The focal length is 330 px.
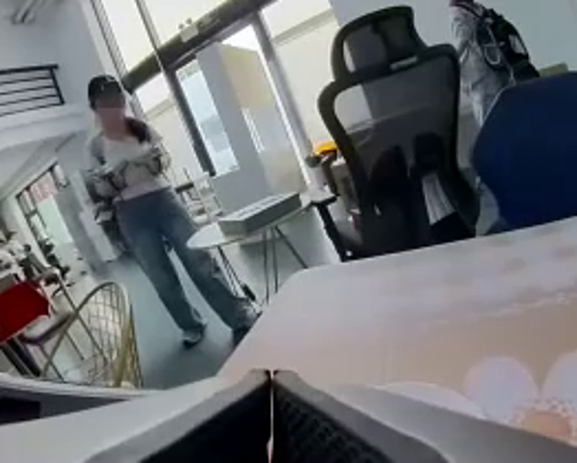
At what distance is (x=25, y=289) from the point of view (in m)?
1.374

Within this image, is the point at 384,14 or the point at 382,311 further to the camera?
the point at 384,14

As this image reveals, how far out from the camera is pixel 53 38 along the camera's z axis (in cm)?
449.6

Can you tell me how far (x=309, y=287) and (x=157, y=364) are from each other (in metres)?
1.933

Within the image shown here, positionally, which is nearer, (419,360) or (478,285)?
(419,360)

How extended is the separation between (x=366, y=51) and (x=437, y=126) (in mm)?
348

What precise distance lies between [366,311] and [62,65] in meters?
6.515

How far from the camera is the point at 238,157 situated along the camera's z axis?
304.0 cm

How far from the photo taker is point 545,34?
8.112 feet

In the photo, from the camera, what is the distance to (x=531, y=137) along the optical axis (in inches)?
31.17

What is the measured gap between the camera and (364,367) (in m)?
0.349

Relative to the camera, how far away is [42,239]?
544.7 cm

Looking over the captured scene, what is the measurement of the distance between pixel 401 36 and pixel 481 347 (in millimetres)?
874

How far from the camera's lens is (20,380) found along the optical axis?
0.282 ft

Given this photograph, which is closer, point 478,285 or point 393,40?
point 478,285

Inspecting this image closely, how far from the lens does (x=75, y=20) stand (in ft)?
13.840

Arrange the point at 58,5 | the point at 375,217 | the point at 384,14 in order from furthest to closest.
the point at 58,5, the point at 375,217, the point at 384,14

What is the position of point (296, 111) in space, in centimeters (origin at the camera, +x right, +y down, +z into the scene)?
(10.5, -149.1, 397.0)

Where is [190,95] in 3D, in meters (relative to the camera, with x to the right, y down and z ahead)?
(-1.395, -1.935, 4.398)

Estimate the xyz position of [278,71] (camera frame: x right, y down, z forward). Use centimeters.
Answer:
(-10.9, -196.2, 381.6)

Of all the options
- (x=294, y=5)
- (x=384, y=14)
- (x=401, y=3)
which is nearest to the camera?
(x=384, y=14)

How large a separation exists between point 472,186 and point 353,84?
2.028ft

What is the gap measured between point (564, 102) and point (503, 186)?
292 mm
